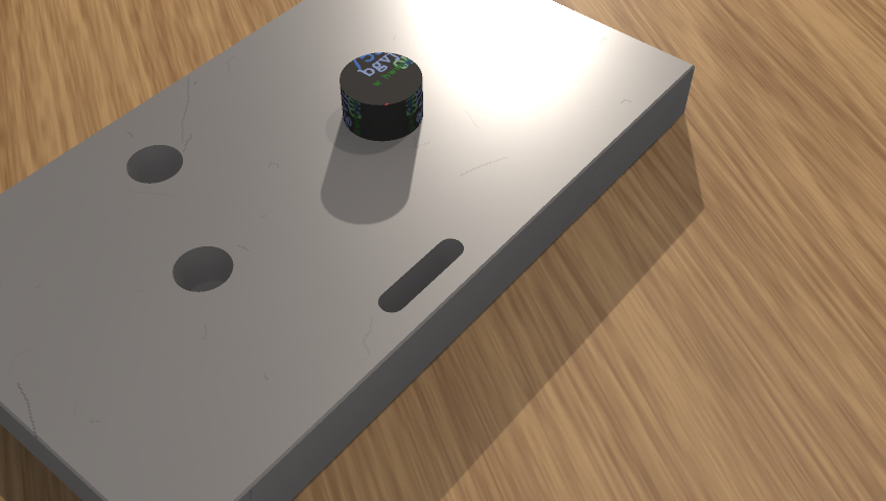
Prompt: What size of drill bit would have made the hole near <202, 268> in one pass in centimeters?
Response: 1.3

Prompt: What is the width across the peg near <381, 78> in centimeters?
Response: 2.1

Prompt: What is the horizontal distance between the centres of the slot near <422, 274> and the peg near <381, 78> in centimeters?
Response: 5.5

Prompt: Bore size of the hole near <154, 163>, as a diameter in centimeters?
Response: 1.4

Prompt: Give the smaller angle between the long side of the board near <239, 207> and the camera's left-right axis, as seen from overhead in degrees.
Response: 50

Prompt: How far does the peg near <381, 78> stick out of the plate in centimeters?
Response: 1.2

